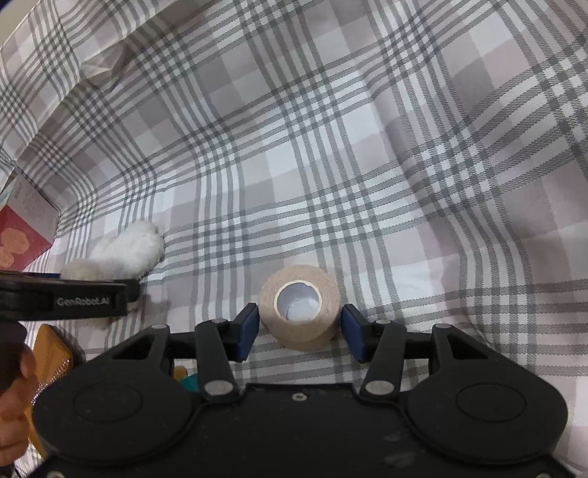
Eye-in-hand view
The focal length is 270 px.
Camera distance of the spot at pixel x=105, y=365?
54 mm
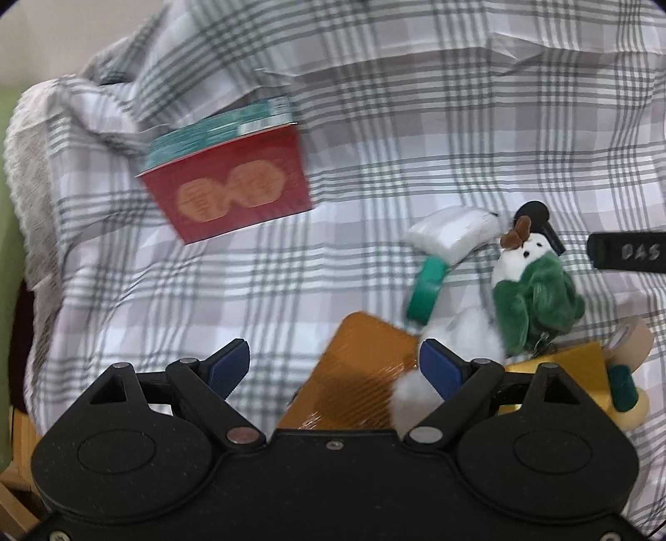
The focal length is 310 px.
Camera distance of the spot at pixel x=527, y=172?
268 mm
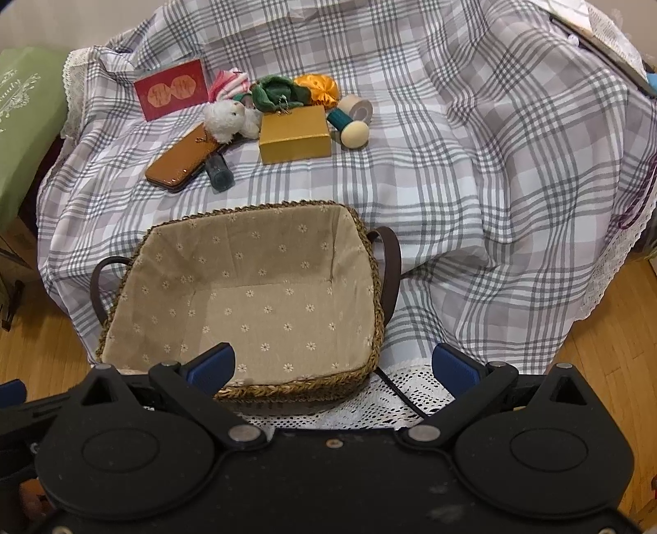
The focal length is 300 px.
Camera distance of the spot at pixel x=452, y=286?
353 mm
